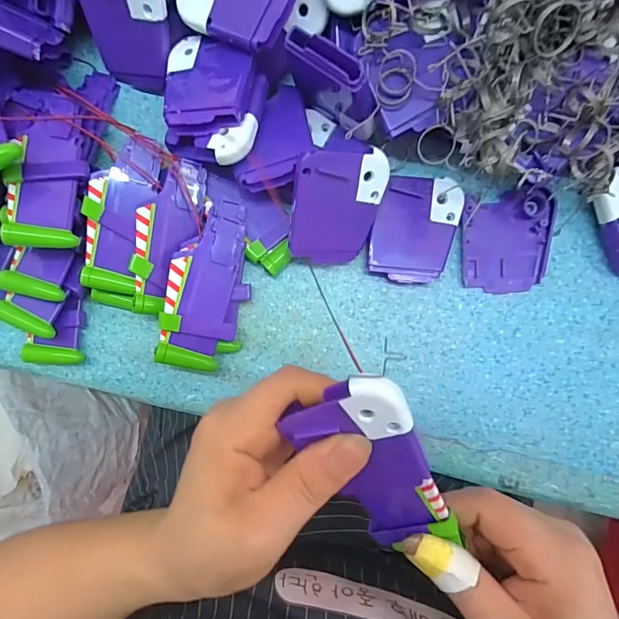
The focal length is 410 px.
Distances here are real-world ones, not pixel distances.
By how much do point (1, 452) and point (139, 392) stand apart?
546 millimetres

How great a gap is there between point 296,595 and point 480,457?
0.484 ft

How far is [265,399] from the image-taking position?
0.167 m

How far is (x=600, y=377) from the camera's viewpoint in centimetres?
26.5

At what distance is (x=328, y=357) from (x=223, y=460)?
117 mm

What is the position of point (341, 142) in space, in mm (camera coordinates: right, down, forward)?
(17, -98, 263)

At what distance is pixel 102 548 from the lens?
0.649ft

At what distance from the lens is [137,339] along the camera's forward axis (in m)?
0.259

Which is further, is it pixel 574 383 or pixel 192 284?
pixel 574 383

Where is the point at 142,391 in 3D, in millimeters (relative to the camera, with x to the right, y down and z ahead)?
(-111, 55, 259)

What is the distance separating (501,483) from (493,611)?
93 millimetres

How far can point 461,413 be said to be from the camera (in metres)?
0.264

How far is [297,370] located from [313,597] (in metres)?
0.176

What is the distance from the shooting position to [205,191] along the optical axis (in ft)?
0.827

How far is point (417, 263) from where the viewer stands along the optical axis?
259 millimetres

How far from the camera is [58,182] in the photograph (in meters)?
0.231

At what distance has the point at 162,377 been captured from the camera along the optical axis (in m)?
0.259

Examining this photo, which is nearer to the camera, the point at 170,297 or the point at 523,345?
the point at 170,297

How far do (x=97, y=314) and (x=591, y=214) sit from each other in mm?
311

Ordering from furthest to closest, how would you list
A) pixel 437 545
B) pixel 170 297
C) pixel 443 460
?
pixel 443 460, pixel 170 297, pixel 437 545

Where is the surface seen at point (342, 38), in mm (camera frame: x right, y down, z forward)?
(16, -145, 245)

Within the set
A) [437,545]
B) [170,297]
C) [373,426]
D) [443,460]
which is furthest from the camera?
[443,460]

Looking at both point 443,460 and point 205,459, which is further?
point 443,460
